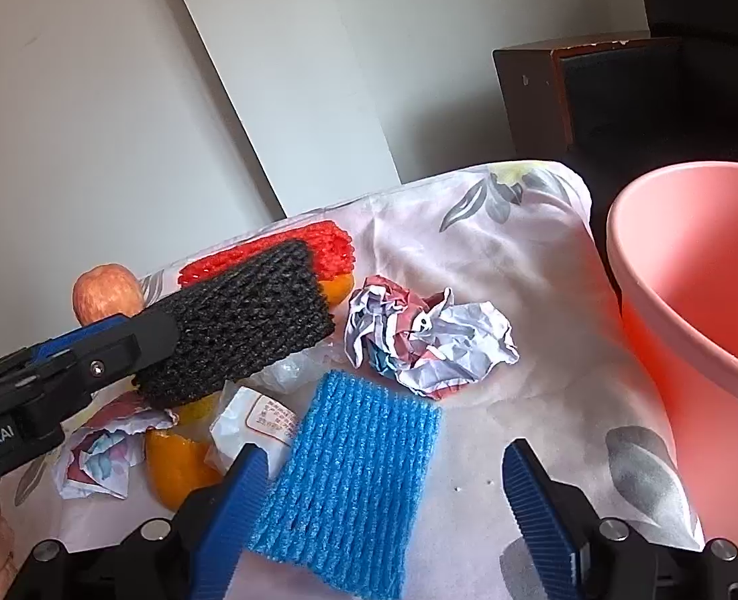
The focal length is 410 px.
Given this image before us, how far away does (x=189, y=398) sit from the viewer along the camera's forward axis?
0.175 metres

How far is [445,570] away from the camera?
0.123m

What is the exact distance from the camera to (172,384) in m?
0.170

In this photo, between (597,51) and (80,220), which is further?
(80,220)

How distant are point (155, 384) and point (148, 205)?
35.49 inches

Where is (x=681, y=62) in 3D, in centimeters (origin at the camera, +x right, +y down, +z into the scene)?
(72.6, -59.6, 64.6)

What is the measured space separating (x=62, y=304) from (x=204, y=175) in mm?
549

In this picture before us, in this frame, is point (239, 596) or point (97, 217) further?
point (97, 217)

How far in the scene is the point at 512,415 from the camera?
0.168 meters

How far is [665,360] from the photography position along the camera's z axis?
0.439 ft

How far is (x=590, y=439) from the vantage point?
0.454 ft

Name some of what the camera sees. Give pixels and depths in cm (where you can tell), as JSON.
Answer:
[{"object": "pink bucket", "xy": [719, 434], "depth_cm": 11.5}, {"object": "flat blue foam net", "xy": [350, 481]}, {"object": "white packet", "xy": [256, 421], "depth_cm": 16.6}, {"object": "black net", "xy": [243, 320]}]

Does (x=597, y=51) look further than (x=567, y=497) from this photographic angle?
Yes

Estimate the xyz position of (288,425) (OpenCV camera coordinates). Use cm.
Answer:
(-3.4, 5.2, 16.6)

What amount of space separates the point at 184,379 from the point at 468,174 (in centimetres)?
26.8

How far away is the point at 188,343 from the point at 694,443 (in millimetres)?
228

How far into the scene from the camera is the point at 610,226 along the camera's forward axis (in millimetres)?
182

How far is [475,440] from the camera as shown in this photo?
0.543 feet
